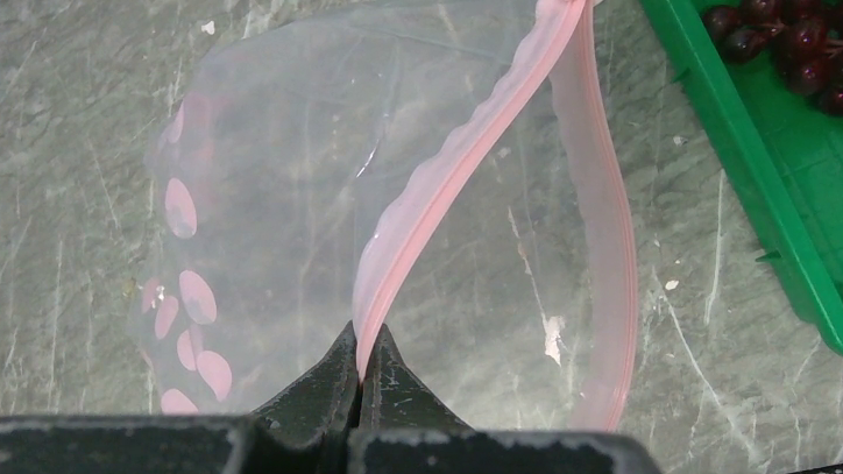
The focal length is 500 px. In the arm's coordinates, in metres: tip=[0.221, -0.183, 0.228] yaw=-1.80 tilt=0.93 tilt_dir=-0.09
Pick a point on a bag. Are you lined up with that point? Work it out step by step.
Bag: at (380, 104)
Where the gripper would land, going straight down: (439, 305)
Gap right in the image ≈ -0.044 m
Gap up in the image ≈ 0.148 m
Image right, in the arm's axes = (cos(yaw), sin(yaw)) = (cos(-1.80), sin(-1.80)) = (-0.227, -0.974)
Image up, in the arm's axes = (-sin(yaw), cos(yaw)) = (0.974, -0.227)
Move = gap right × image right + gap up × image up = -0.044 × (-0.227, -0.974) + 0.148 × (0.974, -0.227) = (0.154, 0.009) m
Target = tip + move = (0.221, -0.183) + (0.154, 0.009) = (0.375, -0.174) m
Distance to move = √(0.154² + 0.009²) = 0.154 m
Lined up (within 0.02 m)? 0.154 ≥ 0.02, so no
